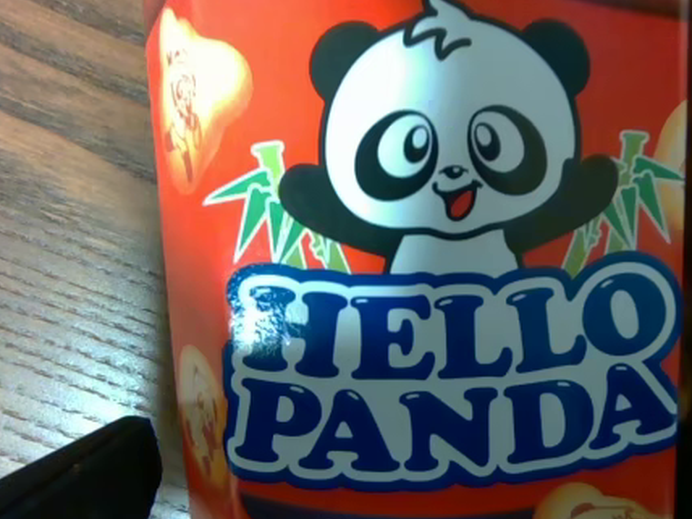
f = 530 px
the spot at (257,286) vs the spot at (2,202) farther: The spot at (2,202).
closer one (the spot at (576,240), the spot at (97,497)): The spot at (576,240).
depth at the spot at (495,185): 60 mm.
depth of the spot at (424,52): 59 mm.
